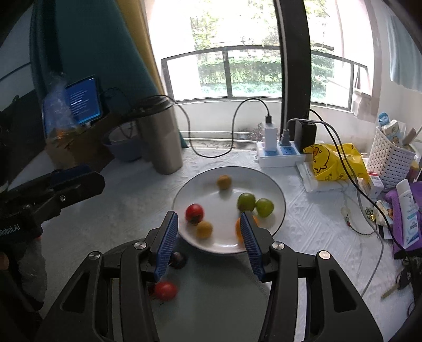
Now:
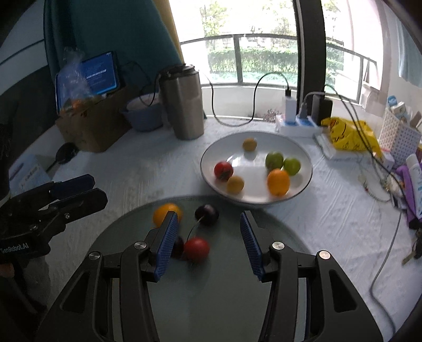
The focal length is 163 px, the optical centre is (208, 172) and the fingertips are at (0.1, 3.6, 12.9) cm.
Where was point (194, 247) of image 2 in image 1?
[162, 291]
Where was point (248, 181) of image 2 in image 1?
[219, 224]
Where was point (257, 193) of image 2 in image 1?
[226, 239]
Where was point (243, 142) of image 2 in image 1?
[217, 179]
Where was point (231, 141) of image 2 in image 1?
[205, 179]
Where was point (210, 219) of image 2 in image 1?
[179, 265]
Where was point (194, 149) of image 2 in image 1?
[171, 185]
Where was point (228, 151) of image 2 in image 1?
[202, 190]
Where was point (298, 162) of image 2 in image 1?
[271, 203]
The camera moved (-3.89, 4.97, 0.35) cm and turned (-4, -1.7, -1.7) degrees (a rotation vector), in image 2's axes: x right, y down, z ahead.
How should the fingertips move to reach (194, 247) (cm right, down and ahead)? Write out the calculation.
In image 1: (162, 291)
Lens distortion: too large to triangulate
Estimated depth ≈ 15.3 cm
Right of the camera ≈ -1.5 cm
Down from the camera ≈ 7.7 cm
From the fingertips = (right, down, depth) - fingertips = (-1.5, 7.7, 15.3) - (0.1, 3.6, 12.9) = (-1.6, 4.1, 2.4) cm
Is that point where the fingertips would close? no
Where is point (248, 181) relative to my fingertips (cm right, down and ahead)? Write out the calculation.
In image 1: (219, 224)
Lens distortion: too large to triangulate
Estimated depth ≈ 24.4 cm
Right of the camera ≈ 6.2 cm
Down from the camera ≈ 1.4 cm
From the fingertips = (right, down, depth) - fingertips = (6.2, 1.4, 24.4) - (0.1, 3.6, 12.9) = (6.1, -2.2, 11.5) cm
Is that point where the fingertips would close? no
